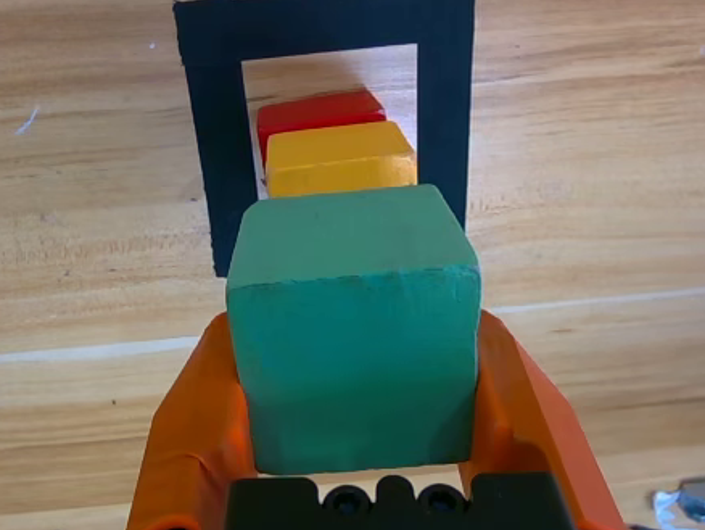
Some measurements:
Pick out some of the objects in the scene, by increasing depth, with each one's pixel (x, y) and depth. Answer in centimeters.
yellow block: [371, 155], 15.9 cm
red block: [353, 107], 22.1 cm

